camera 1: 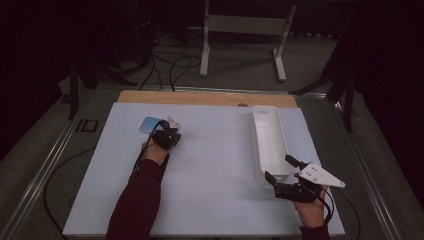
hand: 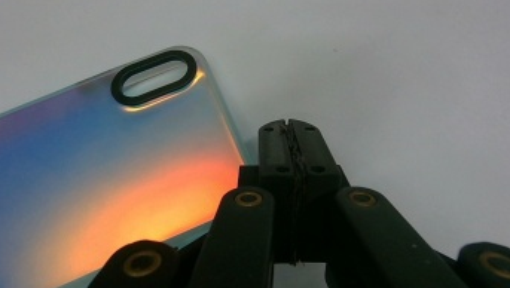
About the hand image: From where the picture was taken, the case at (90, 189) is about 99 millimeters away.
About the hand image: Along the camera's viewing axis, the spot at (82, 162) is 104 millimeters out.
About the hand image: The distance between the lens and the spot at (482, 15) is 124 millimeters.
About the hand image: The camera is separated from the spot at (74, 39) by 143 millimeters.
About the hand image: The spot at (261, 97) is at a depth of 121 millimeters.
